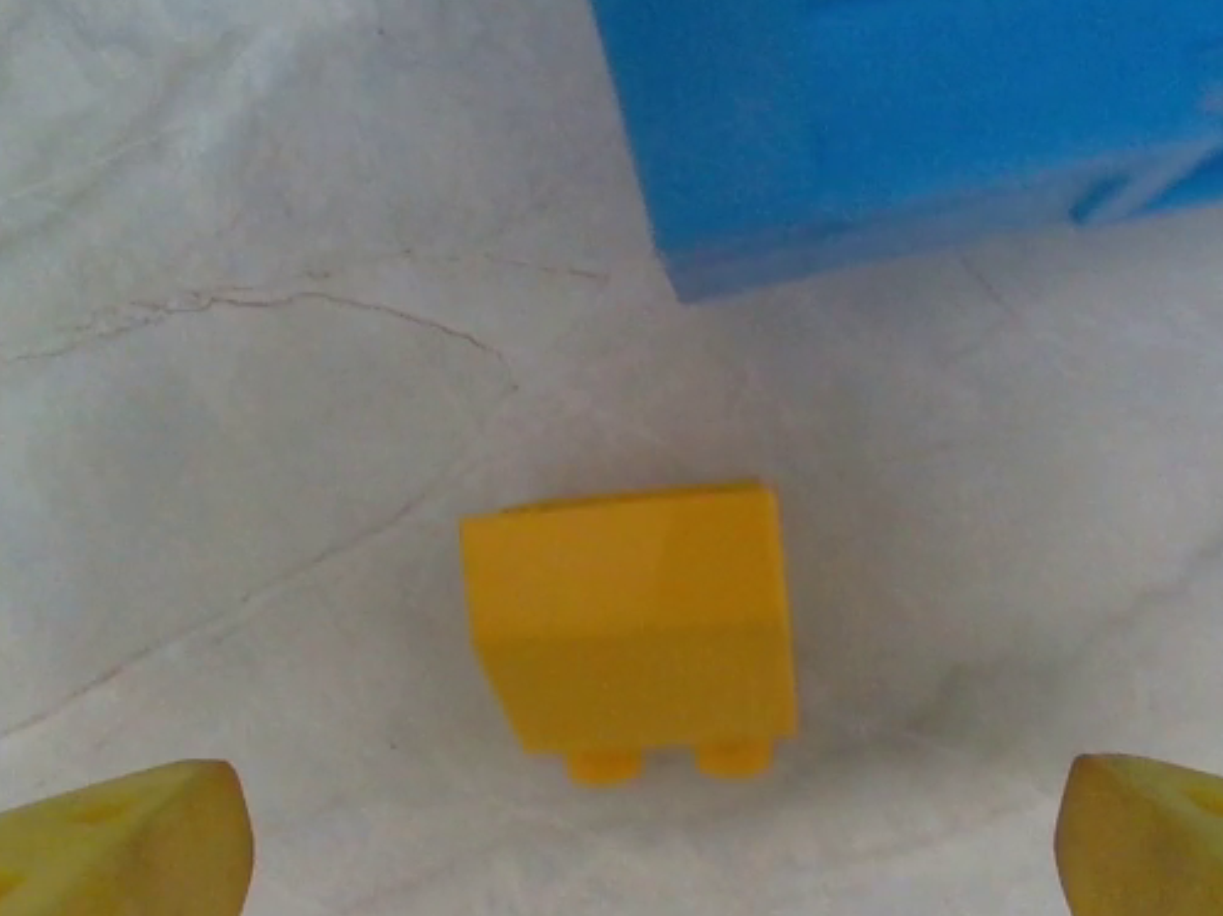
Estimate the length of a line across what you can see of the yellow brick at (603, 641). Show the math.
True size ≈ 3.2 cm
Edge pixels: (476, 653), (789, 624)
Apparent size = √((789 − 476)² + (653 − 624)²) = 314 px
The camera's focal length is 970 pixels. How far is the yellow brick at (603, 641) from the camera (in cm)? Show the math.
Depth = focal length × true size / apparent size = 970 × 3.2 / 314 = 9.9 cm
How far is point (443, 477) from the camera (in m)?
0.128
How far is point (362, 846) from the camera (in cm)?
12.9
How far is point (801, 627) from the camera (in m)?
0.123
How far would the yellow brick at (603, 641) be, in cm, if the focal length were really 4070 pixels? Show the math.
Depth = focal length × true size / apparent size = 4070 × 3.2 / 314 = 41.5 cm
